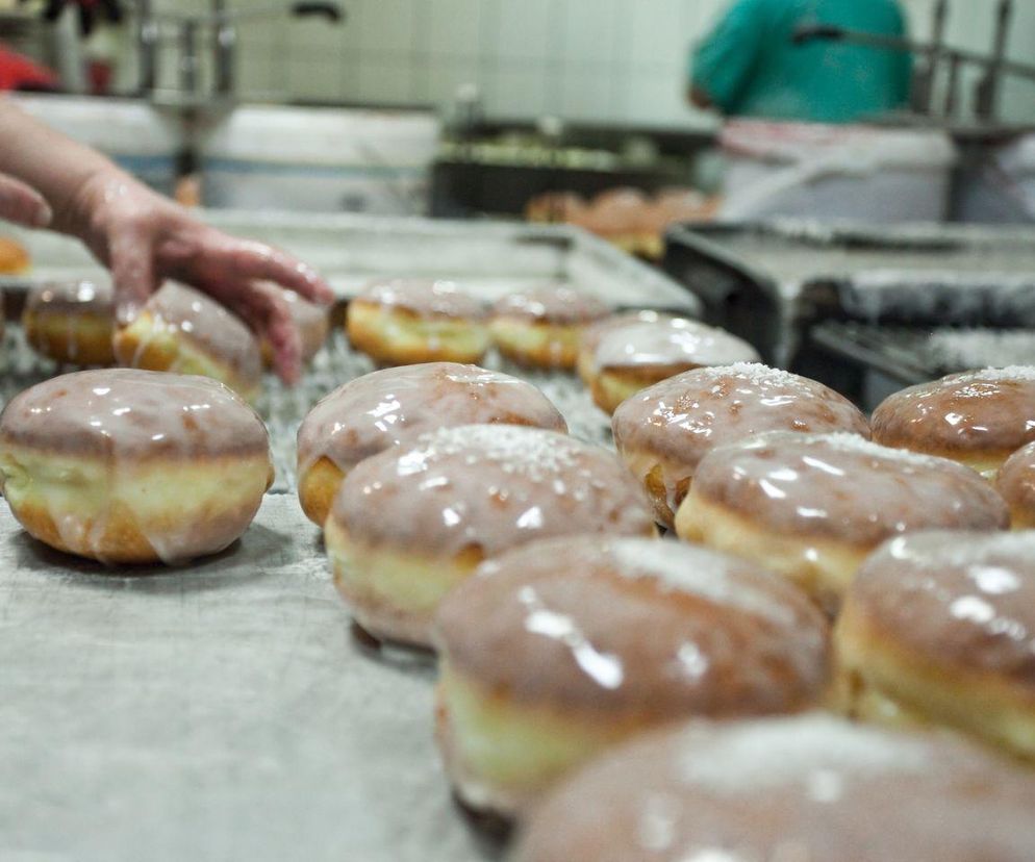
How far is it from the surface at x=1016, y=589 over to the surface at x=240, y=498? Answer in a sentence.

It comes to 25.8 cm.

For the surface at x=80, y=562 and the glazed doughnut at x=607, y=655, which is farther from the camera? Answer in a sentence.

The surface at x=80, y=562 is the farther one.

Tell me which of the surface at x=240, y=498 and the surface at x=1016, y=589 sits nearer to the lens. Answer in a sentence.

It looks like the surface at x=1016, y=589 is nearer.

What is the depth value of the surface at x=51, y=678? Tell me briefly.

Estimated at 47.9 cm.

